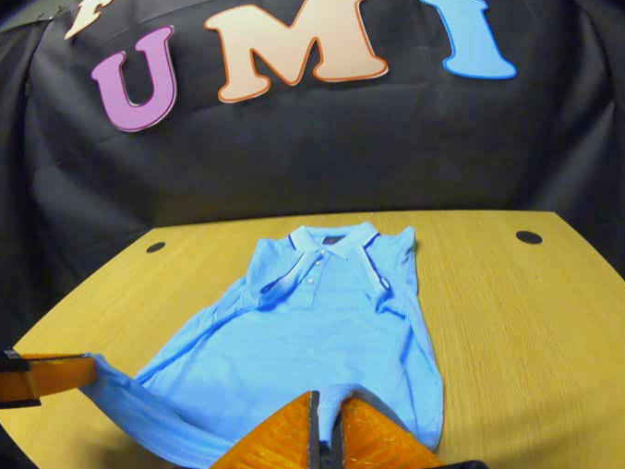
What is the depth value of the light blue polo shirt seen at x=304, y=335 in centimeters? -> 33.3cm.
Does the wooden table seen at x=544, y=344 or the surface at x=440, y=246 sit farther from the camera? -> The surface at x=440, y=246.
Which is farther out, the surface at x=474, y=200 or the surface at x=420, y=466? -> The surface at x=474, y=200.
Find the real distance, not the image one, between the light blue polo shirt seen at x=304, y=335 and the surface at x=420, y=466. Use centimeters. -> 27.9cm.
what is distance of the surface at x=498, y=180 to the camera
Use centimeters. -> 56.7cm.
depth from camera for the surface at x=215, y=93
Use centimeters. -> 55.1cm.
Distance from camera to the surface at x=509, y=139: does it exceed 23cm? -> Yep.
